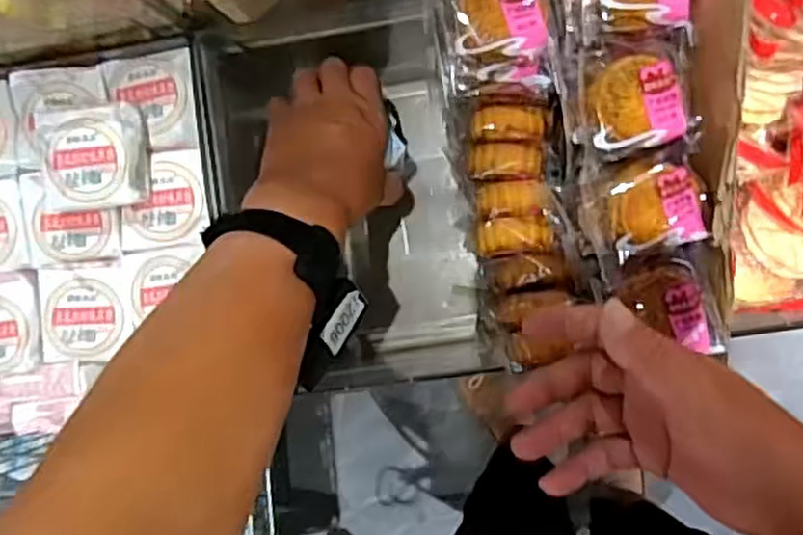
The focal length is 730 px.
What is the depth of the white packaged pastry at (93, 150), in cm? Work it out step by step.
Endpoints: (40, 155), (149, 155)
Actual span ≈ 6.9 cm
Apparent span = 149 - 40 = 109 px
Depth = focal length * actual span / apparent span = 730 * 6.9 / 109 = 46.2 cm
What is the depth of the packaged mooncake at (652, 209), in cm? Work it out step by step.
Endpoints: (580, 224), (705, 191)
Actual span ≈ 7.5 cm
Apparent span = sqrt((705 - 580)^2 + (224 - 191)^2) = 129 px
Depth = focal length * actual span / apparent span = 730 * 7.5 / 129 = 42.4 cm
